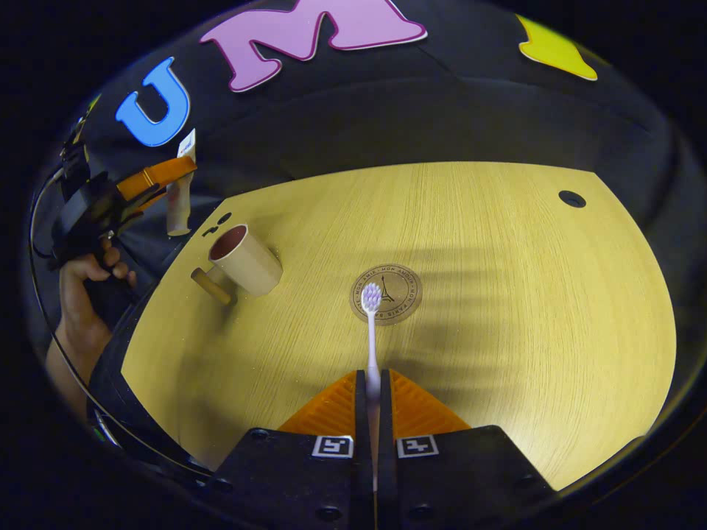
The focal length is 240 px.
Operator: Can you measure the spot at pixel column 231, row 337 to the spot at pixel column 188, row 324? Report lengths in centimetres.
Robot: 15 centimetres.
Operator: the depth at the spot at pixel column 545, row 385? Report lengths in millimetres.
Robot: 145 millimetres.
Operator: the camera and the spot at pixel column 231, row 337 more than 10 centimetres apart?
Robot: Yep.
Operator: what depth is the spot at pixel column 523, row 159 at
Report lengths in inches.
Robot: 13 inches.
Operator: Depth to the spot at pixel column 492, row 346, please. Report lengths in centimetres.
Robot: 20 centimetres.
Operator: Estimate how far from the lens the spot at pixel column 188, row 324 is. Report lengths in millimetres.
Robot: 369 millimetres.
